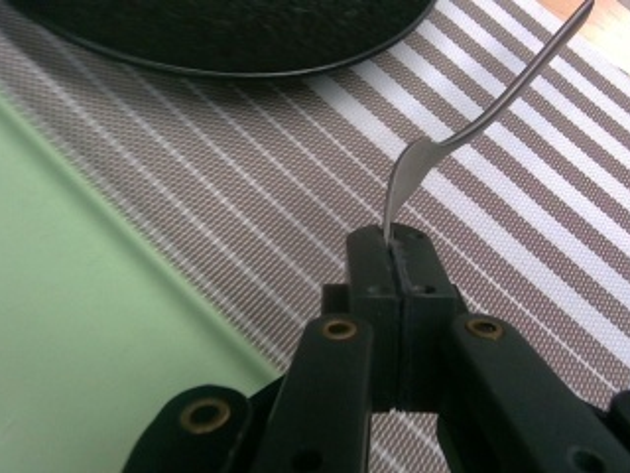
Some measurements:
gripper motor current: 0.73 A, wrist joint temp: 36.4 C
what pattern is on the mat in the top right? Brown and white stripes
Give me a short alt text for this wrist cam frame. Robot gripper holding a metal utensil
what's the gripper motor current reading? The gripper motor current is 0.73 A.
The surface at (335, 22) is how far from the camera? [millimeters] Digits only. 181
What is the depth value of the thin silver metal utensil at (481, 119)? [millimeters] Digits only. 186
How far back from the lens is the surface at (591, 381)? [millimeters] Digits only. 155
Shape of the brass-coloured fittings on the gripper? Round, ring-like
